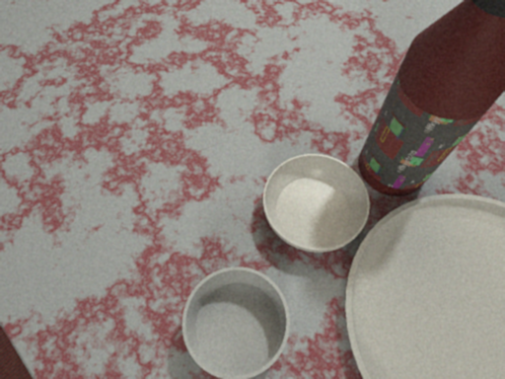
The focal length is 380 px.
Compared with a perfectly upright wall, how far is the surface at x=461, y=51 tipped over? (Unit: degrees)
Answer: 25
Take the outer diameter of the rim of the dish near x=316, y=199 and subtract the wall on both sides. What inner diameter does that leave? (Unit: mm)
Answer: 78
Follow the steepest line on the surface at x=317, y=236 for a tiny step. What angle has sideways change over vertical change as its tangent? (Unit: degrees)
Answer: 90
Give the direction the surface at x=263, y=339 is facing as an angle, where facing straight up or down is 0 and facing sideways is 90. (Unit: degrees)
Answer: 0
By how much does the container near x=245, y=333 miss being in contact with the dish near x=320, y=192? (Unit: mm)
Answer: 32
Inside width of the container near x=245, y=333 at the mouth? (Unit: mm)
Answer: 65
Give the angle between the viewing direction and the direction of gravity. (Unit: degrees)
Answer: 26
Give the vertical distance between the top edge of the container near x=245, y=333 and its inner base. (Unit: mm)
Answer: 28
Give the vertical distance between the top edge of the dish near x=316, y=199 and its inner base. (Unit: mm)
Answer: 20
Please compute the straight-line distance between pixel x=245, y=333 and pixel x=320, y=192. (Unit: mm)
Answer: 125
